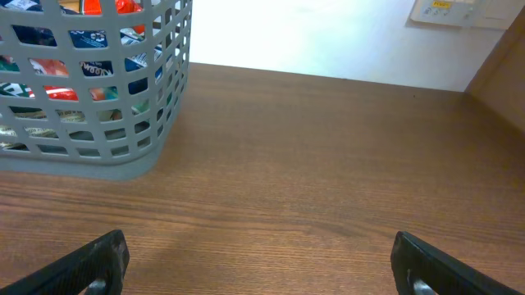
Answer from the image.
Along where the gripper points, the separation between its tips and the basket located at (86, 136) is 6.4 inches.
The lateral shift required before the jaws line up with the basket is 6.6 inches to the left.
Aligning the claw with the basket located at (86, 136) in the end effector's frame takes 6.6 inches to the left and 1.0 inches down.
